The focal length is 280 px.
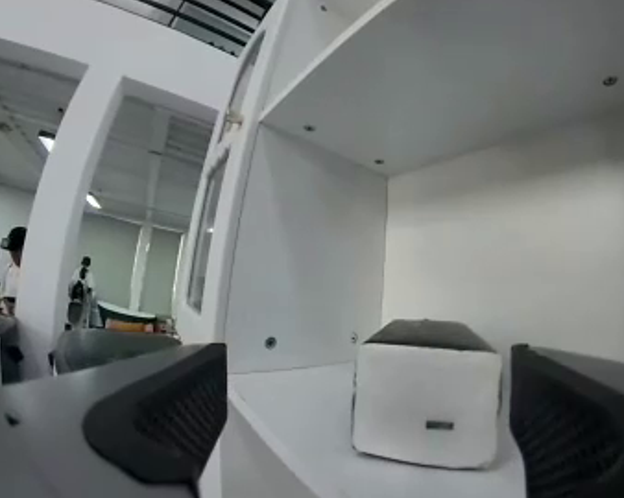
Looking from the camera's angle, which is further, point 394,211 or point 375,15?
point 394,211

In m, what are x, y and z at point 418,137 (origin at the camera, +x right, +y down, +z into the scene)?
(0.130, -0.139, 0.313)

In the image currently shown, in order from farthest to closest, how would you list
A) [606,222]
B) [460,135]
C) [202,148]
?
1. [202,148]
2. [460,135]
3. [606,222]

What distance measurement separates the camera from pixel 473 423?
5.04 inches

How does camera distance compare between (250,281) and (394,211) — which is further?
(394,211)

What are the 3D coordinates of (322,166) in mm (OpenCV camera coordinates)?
(13, -115, 381)

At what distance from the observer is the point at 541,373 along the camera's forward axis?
5.1 centimetres

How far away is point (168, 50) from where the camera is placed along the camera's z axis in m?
1.42

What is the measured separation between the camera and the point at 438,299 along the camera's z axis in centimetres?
35.1

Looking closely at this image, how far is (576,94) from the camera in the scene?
170 millimetres

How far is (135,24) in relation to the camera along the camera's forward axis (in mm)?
1287

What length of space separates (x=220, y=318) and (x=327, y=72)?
0.886ft

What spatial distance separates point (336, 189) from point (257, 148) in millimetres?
127

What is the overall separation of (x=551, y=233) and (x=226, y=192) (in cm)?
37.9

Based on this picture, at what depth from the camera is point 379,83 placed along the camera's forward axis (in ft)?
0.77

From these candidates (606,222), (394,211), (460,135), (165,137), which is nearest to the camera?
(606,222)

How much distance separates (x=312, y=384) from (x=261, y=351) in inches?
2.74

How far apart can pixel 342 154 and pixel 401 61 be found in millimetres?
194

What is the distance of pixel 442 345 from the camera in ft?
0.48

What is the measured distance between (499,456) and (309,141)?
39.4cm

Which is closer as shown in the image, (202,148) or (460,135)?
(460,135)

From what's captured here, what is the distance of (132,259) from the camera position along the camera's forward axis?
541.8cm

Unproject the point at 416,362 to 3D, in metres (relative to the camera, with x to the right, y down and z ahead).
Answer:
(0.057, 0.066, 0.147)
